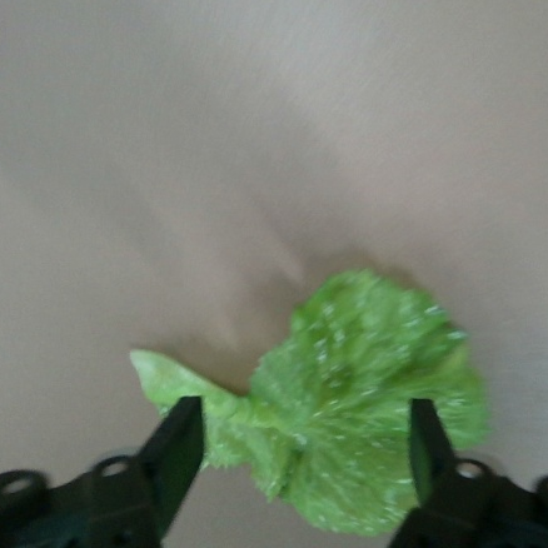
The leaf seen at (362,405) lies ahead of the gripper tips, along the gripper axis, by 63mm.
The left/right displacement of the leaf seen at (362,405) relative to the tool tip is 23mm to the right.
